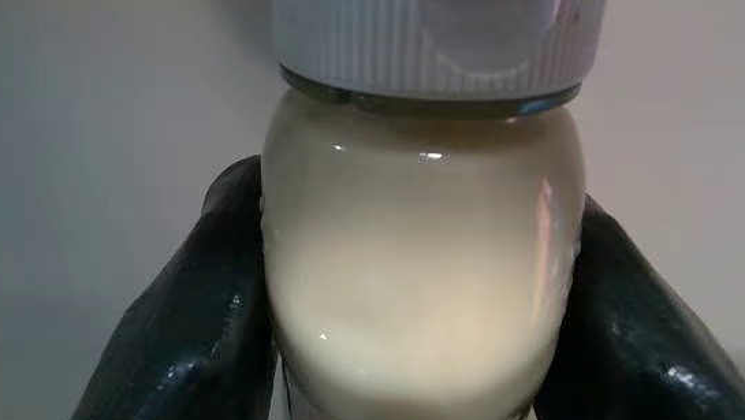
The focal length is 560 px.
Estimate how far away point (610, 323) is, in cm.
6.0
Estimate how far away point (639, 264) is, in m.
0.064
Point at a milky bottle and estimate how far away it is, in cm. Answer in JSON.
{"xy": [424, 348], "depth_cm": 5.7}
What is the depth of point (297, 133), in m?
0.063
